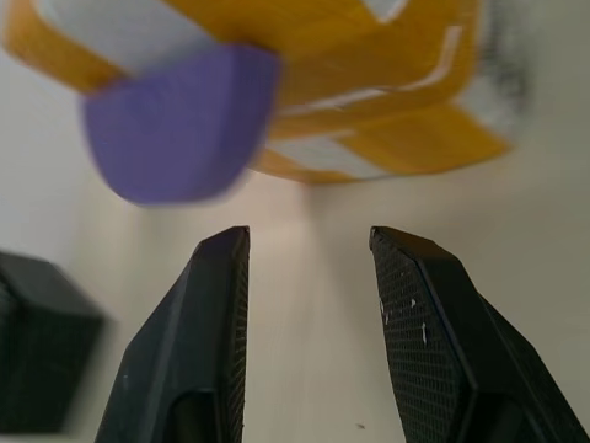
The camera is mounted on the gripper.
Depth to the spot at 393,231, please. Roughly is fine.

That's 10cm.

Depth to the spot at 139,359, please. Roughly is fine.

That's 6cm.

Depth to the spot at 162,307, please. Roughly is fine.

That's 7cm.

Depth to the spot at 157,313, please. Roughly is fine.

That's 7cm.

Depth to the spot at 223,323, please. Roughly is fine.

That's 7cm.

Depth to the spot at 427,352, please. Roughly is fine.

That's 7cm.

